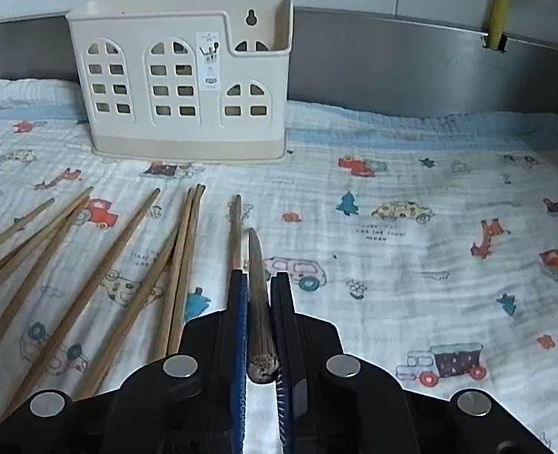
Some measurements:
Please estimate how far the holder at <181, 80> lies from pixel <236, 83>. Around 0.046m.
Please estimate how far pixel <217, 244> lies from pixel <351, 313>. Around 0.107m.
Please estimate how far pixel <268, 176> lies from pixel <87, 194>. Around 0.158m.
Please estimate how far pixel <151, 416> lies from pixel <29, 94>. Around 0.525m.
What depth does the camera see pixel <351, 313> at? About 0.264m.
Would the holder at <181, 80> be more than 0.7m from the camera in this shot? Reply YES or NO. NO
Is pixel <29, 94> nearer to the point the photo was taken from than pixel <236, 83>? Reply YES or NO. NO
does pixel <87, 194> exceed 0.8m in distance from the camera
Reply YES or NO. NO
